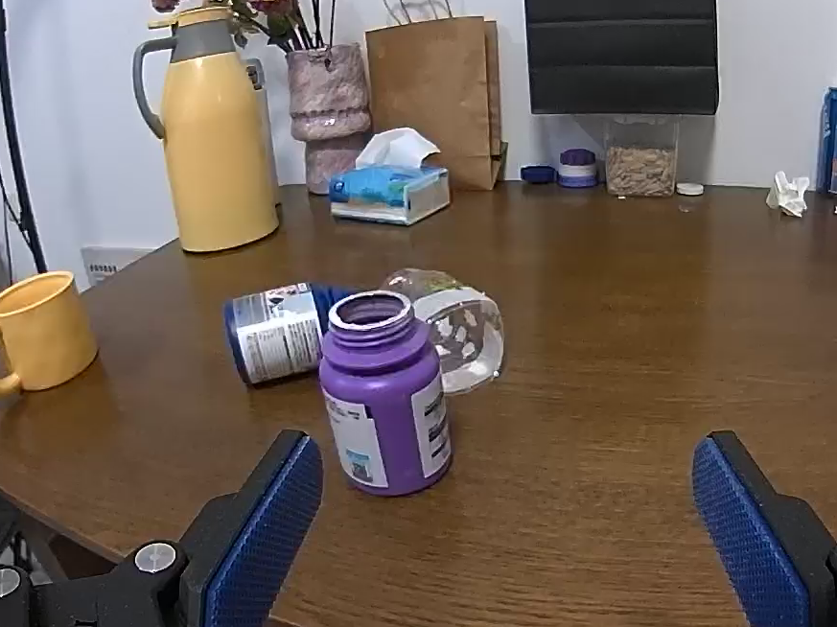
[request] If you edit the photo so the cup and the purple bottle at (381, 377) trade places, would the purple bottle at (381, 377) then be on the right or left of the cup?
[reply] left
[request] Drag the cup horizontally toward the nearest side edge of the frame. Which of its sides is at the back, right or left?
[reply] right
